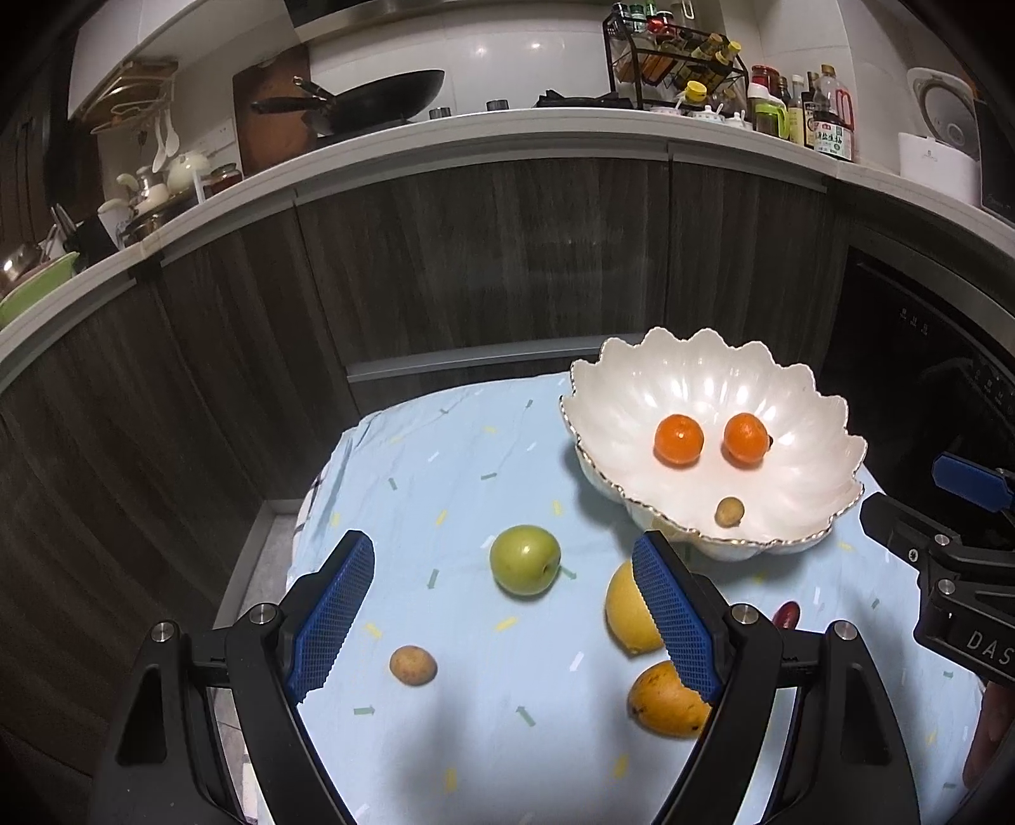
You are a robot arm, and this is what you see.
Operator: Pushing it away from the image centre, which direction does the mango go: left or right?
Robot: right
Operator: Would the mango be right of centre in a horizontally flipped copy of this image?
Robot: no
